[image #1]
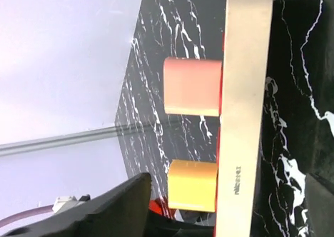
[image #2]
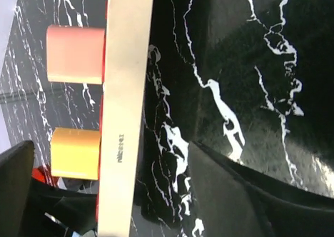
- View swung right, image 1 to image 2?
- Yes.
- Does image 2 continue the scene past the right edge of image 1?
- Yes.
